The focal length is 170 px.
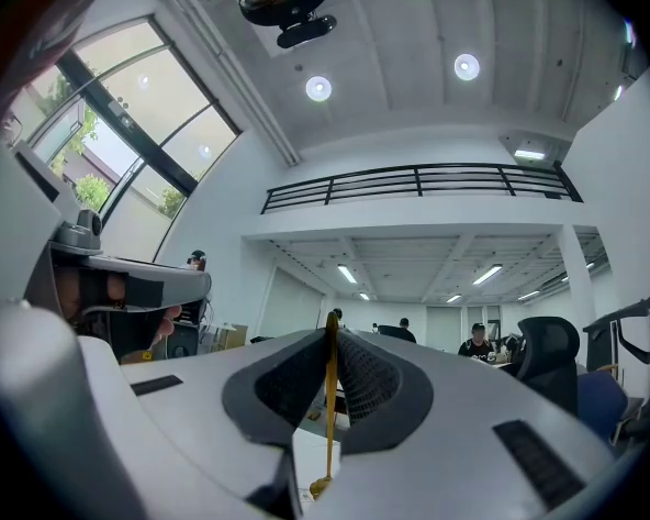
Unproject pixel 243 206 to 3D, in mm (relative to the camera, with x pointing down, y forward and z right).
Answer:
(-1044, 3001, -1627)

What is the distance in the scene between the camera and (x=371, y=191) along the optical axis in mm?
2495

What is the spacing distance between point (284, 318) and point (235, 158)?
3935mm

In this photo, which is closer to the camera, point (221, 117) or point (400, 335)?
point (400, 335)

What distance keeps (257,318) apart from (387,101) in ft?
19.497

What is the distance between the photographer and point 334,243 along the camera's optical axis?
3118 millimetres

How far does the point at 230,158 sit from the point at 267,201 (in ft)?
3.816

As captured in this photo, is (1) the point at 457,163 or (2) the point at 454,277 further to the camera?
(2) the point at 454,277

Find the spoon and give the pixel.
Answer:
(329,422)

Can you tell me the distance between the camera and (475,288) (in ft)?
12.509

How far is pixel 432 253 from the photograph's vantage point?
271.1 centimetres

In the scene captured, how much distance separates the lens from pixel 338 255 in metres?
3.618

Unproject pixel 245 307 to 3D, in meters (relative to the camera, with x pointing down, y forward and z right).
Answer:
(0.962, 3.140, -1.605)

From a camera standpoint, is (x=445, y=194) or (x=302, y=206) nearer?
(x=445, y=194)

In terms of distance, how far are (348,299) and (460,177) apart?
5.747 metres

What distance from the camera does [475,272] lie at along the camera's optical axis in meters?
2.992

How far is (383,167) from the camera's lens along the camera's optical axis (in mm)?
2703

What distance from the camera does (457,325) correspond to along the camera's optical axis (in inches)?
192.73
